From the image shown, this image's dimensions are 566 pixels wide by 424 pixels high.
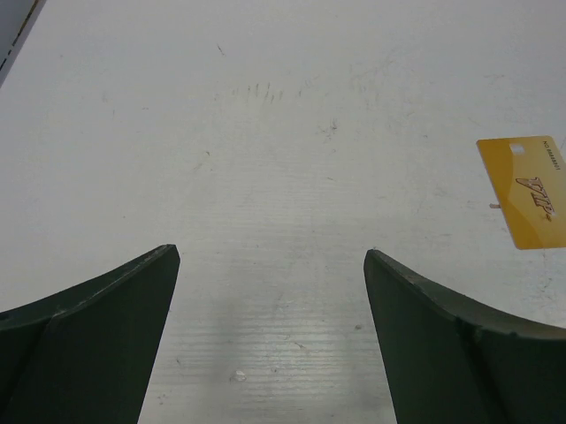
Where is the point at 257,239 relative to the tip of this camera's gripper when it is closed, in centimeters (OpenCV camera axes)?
(-1.0, -0.2, 7.3)

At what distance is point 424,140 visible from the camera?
0.825ft

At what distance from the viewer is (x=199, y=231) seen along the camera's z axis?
227 millimetres

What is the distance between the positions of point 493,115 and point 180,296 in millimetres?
257

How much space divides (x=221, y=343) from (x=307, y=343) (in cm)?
4.8

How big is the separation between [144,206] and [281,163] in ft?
0.327

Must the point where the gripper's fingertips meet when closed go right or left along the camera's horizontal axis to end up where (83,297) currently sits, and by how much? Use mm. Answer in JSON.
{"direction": "left", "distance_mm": 46}

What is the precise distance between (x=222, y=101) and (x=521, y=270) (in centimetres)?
24.0

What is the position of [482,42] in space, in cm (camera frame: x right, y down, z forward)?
(17.4, -14.9, 29.6)

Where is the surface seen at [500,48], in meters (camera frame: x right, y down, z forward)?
(0.186, -0.143, 0.292)

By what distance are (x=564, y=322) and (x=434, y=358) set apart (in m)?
0.164

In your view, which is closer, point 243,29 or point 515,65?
point 515,65

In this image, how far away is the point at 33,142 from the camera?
10.71 inches

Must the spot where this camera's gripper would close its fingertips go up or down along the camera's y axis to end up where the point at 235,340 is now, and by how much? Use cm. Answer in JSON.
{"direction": "down", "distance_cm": 5.3}

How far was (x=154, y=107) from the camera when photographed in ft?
0.925

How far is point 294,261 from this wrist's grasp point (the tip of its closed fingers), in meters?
0.067

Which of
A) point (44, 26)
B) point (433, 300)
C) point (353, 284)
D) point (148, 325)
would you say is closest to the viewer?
point (433, 300)

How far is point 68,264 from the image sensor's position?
0.221m

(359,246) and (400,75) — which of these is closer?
(359,246)

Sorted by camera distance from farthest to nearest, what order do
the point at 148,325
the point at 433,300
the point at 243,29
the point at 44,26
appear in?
the point at 44,26 → the point at 243,29 → the point at 148,325 → the point at 433,300

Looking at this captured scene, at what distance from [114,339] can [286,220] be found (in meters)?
0.144

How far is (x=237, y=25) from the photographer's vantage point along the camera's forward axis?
326 mm

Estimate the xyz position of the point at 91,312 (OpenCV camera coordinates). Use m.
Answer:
(-0.046, 0.024, 0.084)

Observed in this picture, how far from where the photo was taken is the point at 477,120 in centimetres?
25.7

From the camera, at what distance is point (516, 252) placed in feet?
0.686

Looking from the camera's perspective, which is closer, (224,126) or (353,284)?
(353,284)

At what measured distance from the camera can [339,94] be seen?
277 millimetres
